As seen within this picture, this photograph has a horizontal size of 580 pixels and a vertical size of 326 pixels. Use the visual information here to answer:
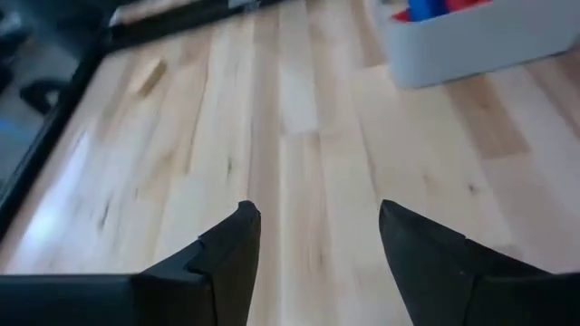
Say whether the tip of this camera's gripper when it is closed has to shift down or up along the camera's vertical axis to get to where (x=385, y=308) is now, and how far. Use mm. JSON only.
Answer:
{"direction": "down", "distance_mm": 84}

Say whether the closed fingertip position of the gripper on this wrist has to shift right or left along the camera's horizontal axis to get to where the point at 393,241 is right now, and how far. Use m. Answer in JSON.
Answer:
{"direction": "right", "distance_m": 0.022}

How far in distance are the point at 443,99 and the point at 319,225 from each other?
0.596 ft

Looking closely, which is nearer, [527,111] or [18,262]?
[527,111]

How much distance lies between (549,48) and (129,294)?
38.1cm

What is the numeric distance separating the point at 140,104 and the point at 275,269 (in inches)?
13.38

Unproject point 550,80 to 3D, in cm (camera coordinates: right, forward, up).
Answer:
(24.5, 27.6, 8.1)

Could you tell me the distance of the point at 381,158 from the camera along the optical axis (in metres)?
0.279

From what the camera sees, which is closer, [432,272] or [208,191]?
[432,272]

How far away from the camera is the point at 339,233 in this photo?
0.249 metres

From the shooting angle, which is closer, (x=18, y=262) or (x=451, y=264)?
(x=451, y=264)

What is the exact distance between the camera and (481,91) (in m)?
0.290

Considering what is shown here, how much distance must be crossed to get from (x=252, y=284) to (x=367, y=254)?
0.163 m

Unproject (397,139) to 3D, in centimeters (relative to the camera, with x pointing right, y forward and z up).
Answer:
(10.2, 28.6, 2.6)

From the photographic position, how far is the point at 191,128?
14.89 inches

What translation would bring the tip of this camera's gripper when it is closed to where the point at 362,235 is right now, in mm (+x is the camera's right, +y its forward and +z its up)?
(47, 134, -39)

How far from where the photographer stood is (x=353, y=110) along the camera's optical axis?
321mm

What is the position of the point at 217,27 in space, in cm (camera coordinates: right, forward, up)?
(-13.2, 50.8, 24.1)

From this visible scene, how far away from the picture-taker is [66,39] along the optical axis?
1.846 feet

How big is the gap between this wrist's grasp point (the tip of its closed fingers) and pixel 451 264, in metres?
0.052

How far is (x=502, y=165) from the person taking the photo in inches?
9.60

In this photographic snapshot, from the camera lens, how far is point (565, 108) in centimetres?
25.7

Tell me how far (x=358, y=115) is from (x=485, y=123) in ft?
0.388

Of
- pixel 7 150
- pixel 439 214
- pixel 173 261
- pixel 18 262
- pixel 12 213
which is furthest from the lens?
pixel 7 150

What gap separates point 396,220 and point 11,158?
1.920 ft

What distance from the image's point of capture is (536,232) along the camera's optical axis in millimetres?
210

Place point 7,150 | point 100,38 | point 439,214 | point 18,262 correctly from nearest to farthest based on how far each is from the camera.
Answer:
point 439,214 < point 18,262 < point 7,150 < point 100,38
